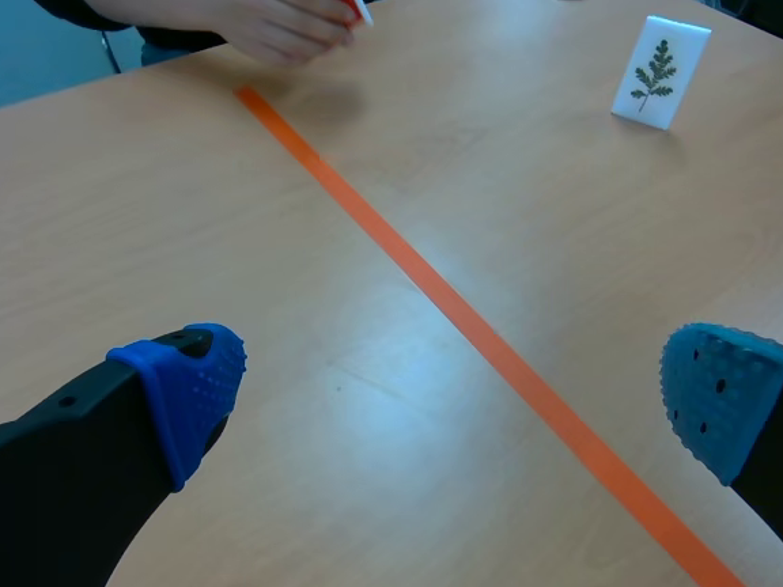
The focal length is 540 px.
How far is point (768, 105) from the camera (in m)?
0.556
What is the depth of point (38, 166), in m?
0.456
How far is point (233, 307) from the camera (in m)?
0.374
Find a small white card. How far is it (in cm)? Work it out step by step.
Location: (661, 71)
Edge pixels: (630, 59), (689, 82)
Span in the image = sqrt((689 - 630)^2 + (82 - 59)^2) = 63 px
Physical span: about 5.8 cm
Depth = focal length * physical span / span in the image = 540 * 5.8 / 63 = 49.7 cm
